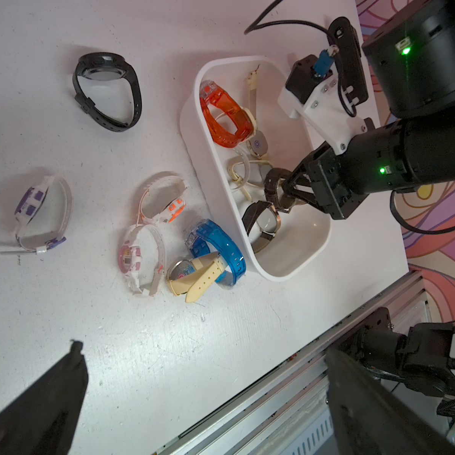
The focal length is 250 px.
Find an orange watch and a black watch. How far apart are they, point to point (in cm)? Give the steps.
Orange watch: at (213, 95), depth ≈ 30.4 cm
Black watch: at (99, 65), depth ≈ 23.8 cm
Gap across the image ≈ 11.0 cm
Depth gap = 30.4 - 23.8 = 6.6 cm
Straight-line distance = sqrt(gap across the image^2 + depth gap^2) = sqrt(11.0^2 + 6.6^2) = 12.8 cm
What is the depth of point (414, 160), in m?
0.21
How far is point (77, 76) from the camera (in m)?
0.24
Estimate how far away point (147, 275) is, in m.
0.28
